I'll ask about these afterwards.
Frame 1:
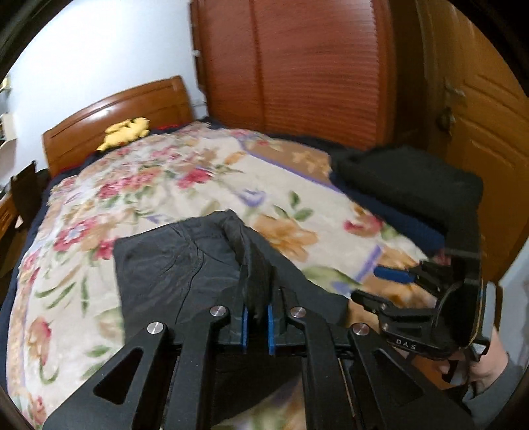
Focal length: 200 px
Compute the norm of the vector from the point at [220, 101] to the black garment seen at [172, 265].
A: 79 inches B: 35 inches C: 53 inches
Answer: C
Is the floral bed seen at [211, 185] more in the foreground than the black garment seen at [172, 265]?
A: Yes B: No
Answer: B
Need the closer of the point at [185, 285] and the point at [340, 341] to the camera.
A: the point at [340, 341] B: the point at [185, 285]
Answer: A
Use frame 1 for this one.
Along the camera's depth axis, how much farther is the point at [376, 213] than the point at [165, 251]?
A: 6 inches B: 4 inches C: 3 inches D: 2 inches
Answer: B
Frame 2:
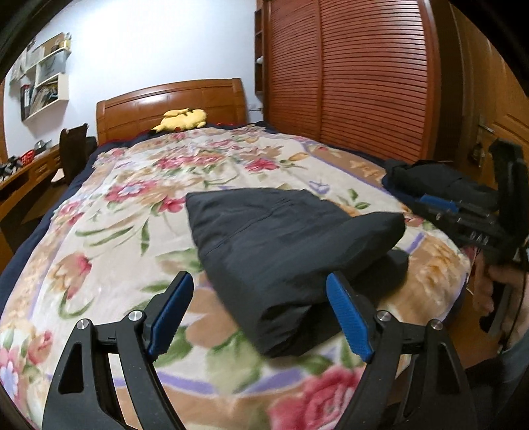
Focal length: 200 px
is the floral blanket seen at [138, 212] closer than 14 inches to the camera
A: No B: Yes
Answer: A
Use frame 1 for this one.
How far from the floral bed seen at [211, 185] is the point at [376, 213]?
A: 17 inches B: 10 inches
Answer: A
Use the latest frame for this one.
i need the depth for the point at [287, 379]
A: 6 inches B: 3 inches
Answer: A
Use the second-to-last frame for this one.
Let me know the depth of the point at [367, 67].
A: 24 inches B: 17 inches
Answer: B
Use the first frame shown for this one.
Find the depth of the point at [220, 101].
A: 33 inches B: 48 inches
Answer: B
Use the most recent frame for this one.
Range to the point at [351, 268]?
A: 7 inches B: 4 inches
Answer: A
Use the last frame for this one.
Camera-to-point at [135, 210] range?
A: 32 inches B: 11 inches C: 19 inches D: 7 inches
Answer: C
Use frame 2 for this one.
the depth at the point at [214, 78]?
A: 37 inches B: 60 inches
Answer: B
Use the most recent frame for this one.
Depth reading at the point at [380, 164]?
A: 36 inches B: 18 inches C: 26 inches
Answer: C
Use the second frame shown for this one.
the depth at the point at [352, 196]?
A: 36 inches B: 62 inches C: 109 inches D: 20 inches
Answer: D
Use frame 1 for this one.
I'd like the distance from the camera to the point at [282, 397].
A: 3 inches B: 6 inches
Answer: B
